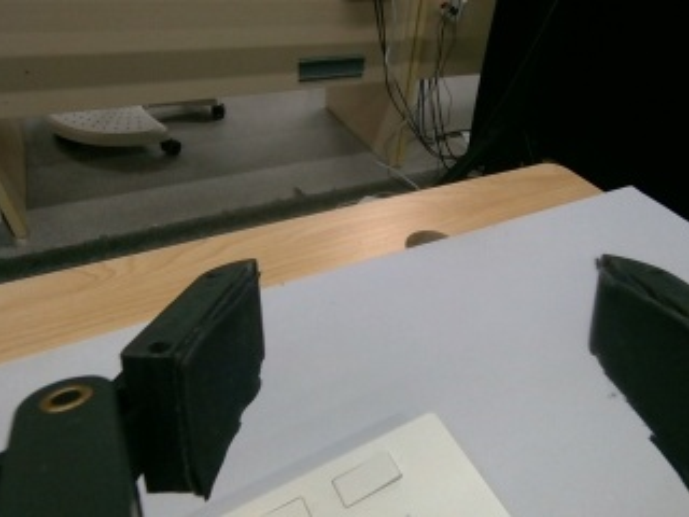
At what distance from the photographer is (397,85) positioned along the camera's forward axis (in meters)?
1.55

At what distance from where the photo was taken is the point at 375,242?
41.8 cm

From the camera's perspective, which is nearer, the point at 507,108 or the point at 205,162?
the point at 507,108

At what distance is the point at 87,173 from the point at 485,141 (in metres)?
1.30

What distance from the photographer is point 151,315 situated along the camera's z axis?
0.34 m

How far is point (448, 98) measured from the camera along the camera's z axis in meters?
1.74

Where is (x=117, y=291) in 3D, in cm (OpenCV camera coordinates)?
(-16.5, 2.4, 35.3)

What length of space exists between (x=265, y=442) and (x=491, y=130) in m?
1.28

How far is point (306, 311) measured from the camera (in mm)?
322

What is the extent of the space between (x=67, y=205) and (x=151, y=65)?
1.752 ft

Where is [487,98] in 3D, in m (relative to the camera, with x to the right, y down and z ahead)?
(0.430, -0.481, 1.371)

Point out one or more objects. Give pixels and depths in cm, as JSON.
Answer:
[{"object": "strip", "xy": [375, 479], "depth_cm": 21.0}]

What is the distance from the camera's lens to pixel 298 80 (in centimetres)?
141.2

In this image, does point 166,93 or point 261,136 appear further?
point 261,136

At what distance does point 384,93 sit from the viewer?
5.351 ft

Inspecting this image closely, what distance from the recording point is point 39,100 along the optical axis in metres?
1.19

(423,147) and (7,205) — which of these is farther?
(423,147)

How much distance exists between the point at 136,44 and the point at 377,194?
2.694ft
